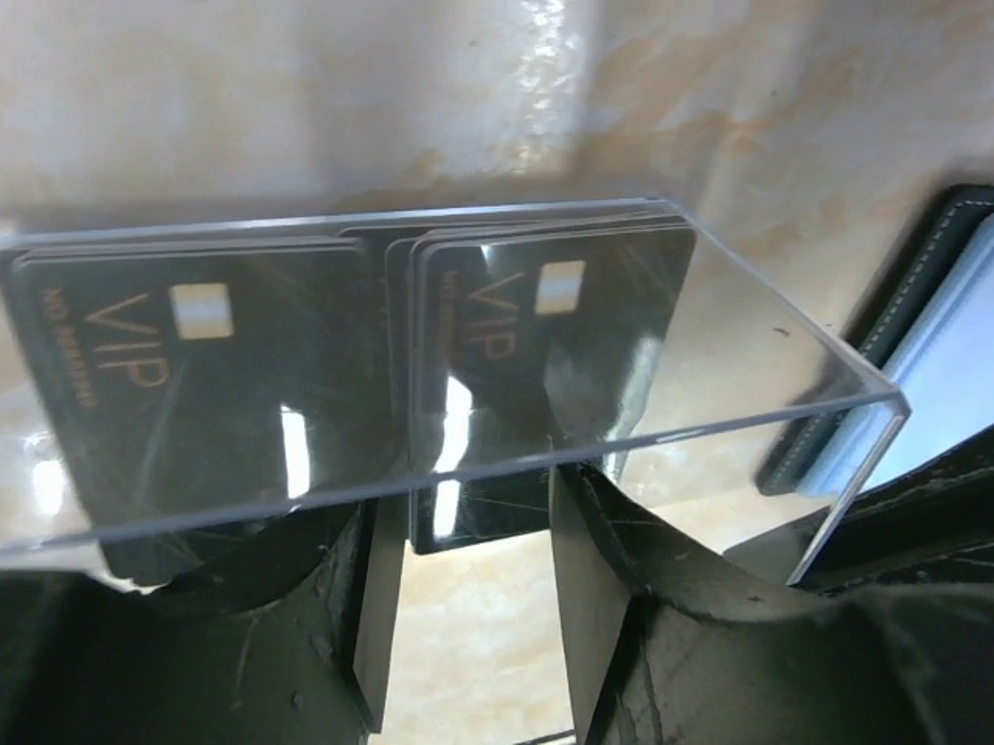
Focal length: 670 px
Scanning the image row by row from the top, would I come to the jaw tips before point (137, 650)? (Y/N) Y
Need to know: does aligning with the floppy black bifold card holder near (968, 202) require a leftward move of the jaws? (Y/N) N
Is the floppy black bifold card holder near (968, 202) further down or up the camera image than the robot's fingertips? up
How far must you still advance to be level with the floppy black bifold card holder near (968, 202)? 0.046 m
